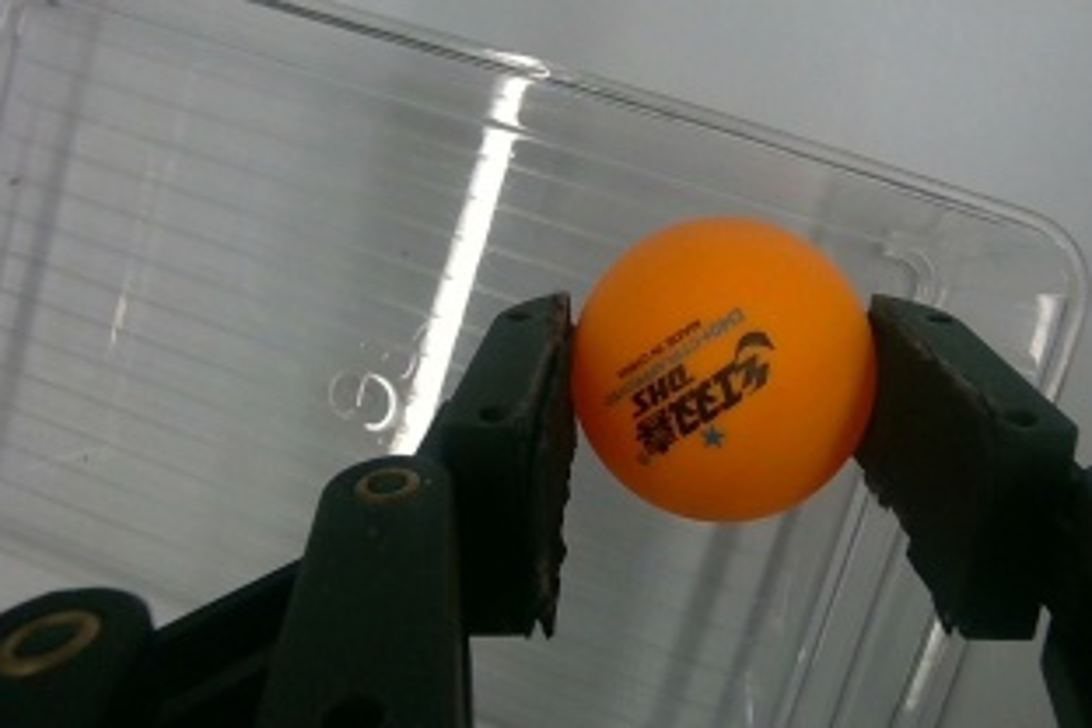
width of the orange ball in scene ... 1.3 in
